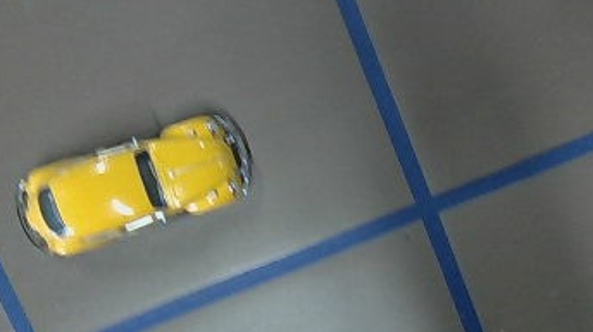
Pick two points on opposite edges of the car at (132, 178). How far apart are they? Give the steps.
Actual size: about 4.4 cm
Edge pixels: (121, 143), (147, 225)
Size in pixels = sqrt((147 - 121)^2 + (225 - 143)^2) = 86 px
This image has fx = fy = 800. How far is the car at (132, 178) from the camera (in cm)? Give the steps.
Depth = focal length * actual size / size in pixels = 800 * 4.4 / 86 = 40.9 cm
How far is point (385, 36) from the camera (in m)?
0.438
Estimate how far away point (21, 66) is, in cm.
43.3
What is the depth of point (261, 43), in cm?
43.6
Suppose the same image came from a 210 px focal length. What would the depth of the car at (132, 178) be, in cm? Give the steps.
Depth = focal length * actual size / size in pixels = 210 * 4.4 / 86 = 10.7 cm
